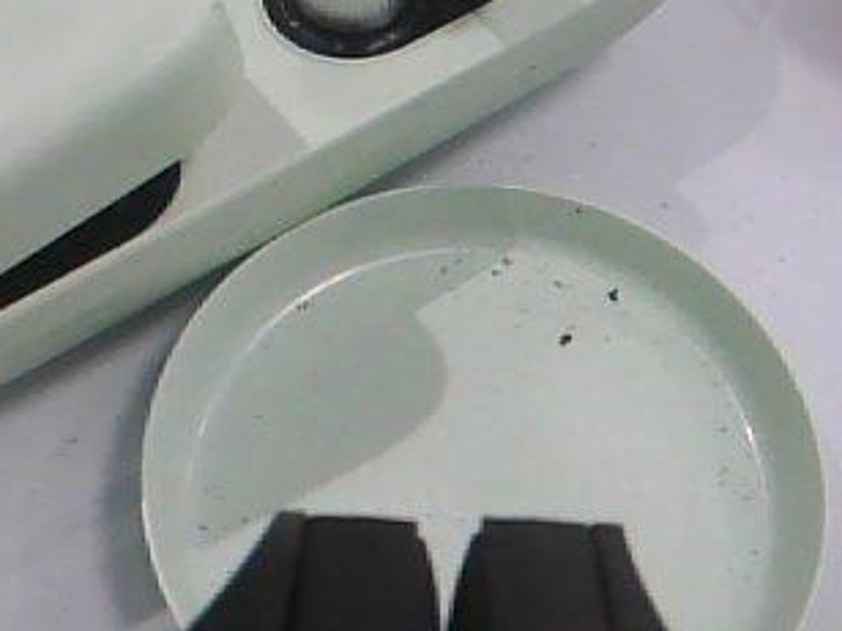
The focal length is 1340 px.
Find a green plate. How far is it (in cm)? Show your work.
Pixel: (444, 359)
Edges: (163, 374), (821, 484)
Apparent span = sqrt((821 - 163)^2 + (484 - 374)^2) = 667 px
Actual span: about 18.5 cm
Depth = focal length * actual span / apparent span = 1340 * 18.5 / 667 = 37.2 cm
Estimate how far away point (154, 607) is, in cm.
35.8
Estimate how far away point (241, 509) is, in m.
0.37
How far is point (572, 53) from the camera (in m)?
0.42
